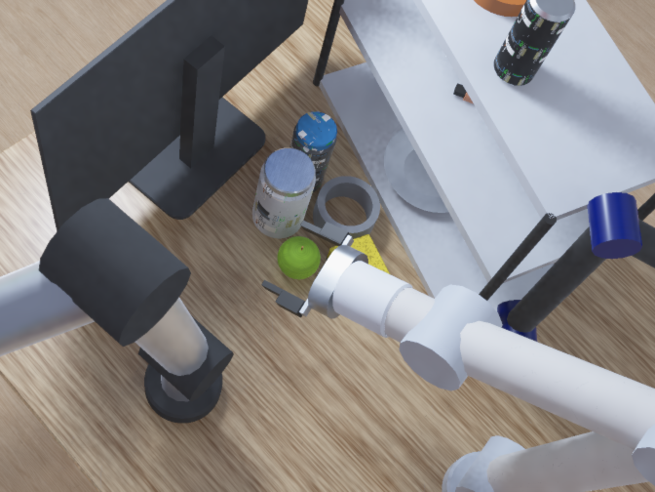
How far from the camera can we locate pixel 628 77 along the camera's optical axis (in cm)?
120.4

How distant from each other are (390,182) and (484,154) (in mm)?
207

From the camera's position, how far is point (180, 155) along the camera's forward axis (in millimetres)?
1494

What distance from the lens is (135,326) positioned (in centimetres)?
76.4

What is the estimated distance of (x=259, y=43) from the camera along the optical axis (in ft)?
4.80

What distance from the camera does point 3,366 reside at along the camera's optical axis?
133.5 cm

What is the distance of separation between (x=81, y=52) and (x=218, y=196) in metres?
1.12

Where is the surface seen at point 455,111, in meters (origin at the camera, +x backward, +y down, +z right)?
(-1.381, -0.195, 0.186)

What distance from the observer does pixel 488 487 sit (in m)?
1.24

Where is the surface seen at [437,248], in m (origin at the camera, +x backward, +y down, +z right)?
(-1.509, 0.004, 0.174)

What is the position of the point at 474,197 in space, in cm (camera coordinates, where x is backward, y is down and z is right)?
(-132.6, -6.7, 20.4)

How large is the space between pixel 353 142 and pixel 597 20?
46.6 cm

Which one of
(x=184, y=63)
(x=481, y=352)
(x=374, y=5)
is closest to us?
(x=481, y=352)

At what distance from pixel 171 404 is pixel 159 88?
435 millimetres

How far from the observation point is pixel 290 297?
1.16 metres

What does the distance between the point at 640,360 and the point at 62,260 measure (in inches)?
41.26

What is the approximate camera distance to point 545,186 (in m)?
1.11

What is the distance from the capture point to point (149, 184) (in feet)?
4.86

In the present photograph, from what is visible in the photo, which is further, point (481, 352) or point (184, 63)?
point (184, 63)

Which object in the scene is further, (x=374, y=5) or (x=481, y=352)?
(x=374, y=5)

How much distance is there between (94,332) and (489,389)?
598 millimetres

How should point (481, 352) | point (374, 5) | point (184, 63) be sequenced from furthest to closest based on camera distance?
1. point (374, 5)
2. point (184, 63)
3. point (481, 352)
